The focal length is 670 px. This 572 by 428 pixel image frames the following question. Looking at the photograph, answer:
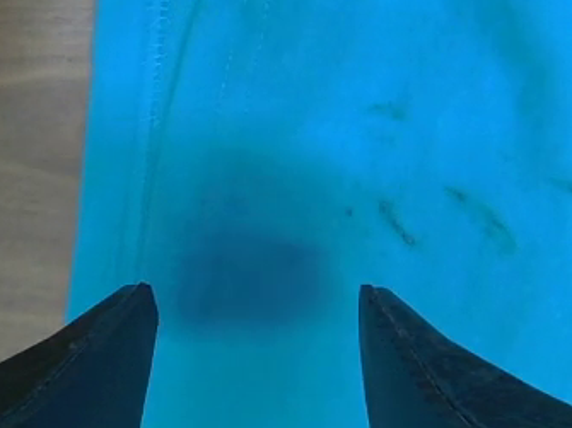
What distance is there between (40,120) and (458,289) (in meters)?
0.12

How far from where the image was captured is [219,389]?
182 millimetres

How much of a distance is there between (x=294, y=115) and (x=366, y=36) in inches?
0.99

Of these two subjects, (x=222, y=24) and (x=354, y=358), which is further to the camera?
(x=354, y=358)

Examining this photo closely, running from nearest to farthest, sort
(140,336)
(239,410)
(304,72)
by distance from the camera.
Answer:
(140,336) → (304,72) → (239,410)

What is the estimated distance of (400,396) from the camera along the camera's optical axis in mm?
105

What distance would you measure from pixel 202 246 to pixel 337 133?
45mm

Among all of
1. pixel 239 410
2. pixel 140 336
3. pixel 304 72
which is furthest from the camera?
pixel 239 410

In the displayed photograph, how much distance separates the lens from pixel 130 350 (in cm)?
13.2

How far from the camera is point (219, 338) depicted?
17.9cm

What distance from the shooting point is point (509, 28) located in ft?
0.52

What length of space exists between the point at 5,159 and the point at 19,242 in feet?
0.07

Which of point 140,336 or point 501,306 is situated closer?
point 140,336

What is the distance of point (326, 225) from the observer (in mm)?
171

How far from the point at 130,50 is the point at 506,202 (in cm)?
10.0

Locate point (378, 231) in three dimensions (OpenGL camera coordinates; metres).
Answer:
(0.024, -0.004, -0.171)

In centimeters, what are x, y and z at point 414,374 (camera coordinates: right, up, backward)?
(1.8, -2.3, -9.4)

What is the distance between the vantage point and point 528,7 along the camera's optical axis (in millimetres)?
159

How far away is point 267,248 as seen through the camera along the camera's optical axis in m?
0.17

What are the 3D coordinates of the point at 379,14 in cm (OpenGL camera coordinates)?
(2.2, 4.7, -15.9)

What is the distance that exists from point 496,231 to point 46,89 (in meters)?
0.12

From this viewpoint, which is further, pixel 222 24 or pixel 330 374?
pixel 330 374

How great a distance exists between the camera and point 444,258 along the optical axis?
0.17 meters
